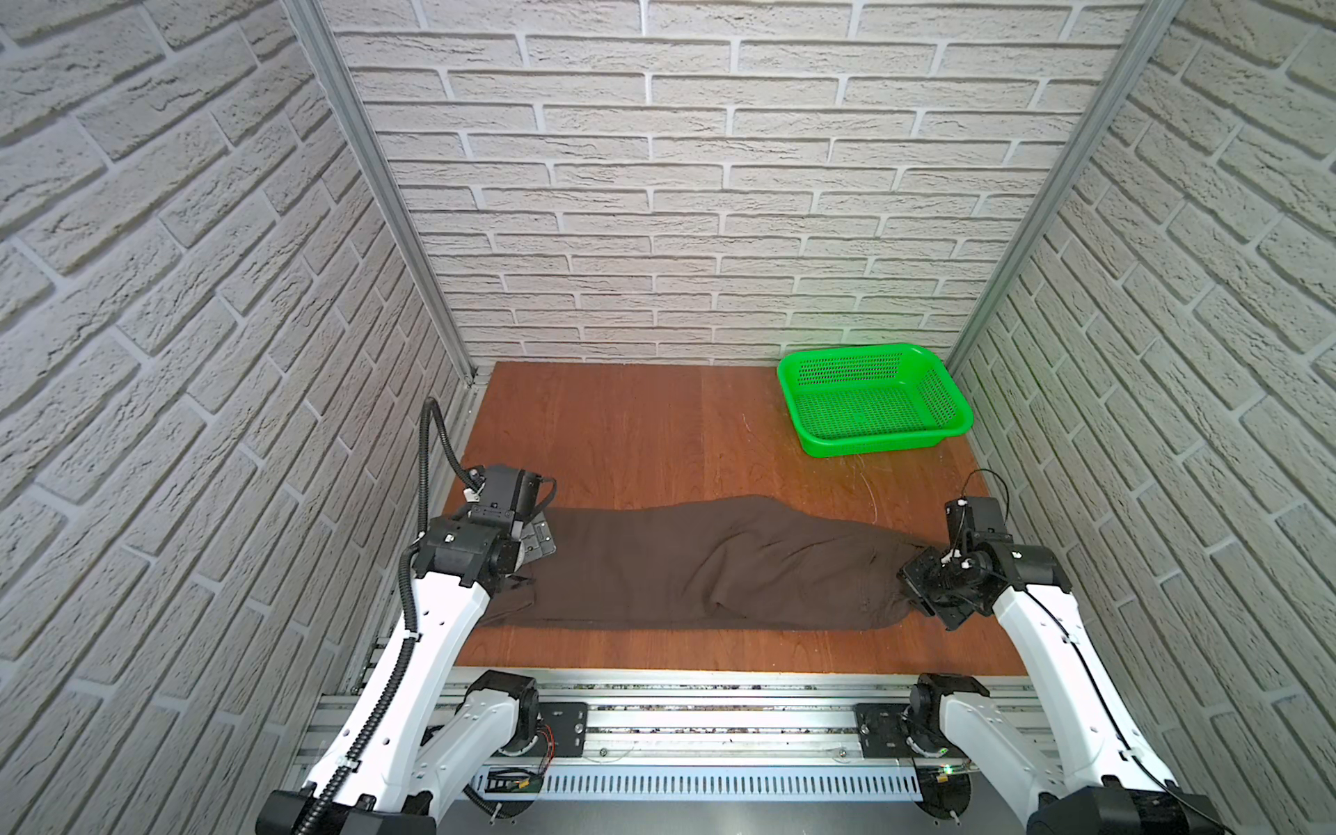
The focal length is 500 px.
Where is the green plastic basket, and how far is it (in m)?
(865, 398), 1.199 m
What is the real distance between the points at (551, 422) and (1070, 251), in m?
1.064
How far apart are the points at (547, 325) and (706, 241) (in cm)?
42.2
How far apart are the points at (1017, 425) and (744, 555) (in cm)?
63.5
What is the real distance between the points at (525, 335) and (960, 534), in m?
0.995
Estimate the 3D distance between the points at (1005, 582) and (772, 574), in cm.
41.0
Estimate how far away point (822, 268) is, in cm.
107.8
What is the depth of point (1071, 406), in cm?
88.5
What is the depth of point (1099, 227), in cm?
83.6
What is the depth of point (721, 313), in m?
1.161
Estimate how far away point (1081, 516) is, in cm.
86.1
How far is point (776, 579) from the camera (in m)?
0.875
